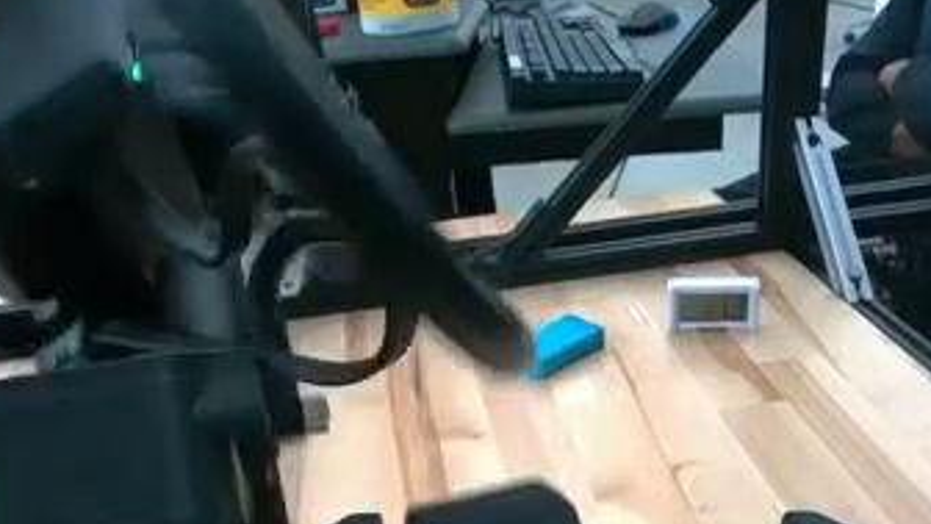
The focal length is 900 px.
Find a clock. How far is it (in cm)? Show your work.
Location: (713, 300)
Endpoints: (669, 304), (757, 304)
Span in the image = 757 - 669 = 88 px
Real span ≈ 6.0 cm
Depth = focal length × real span / span in the image = 900 × 6.0 / 88 = 61.4 cm
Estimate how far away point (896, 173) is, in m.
0.80
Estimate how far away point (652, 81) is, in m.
0.67
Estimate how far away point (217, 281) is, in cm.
20.2
